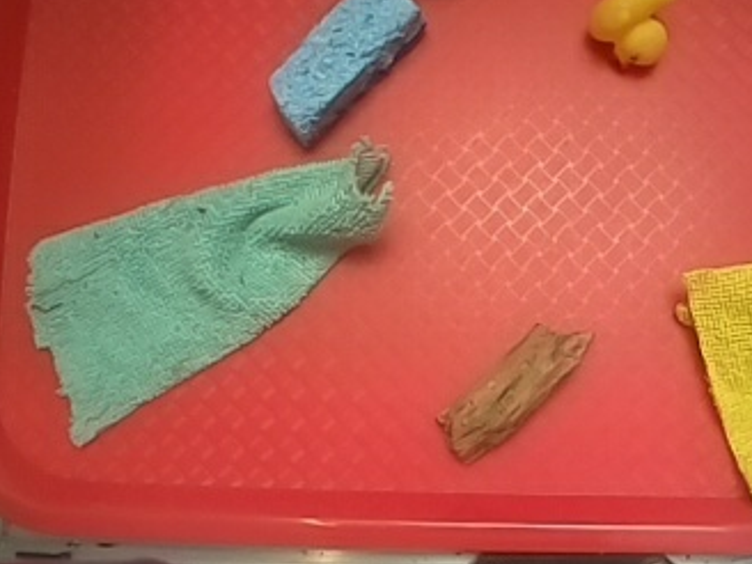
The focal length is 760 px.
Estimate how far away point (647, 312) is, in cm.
29.7
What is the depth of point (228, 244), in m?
0.295
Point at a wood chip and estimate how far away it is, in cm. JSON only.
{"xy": [517, 390], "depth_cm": 28.4}
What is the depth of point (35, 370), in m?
0.300
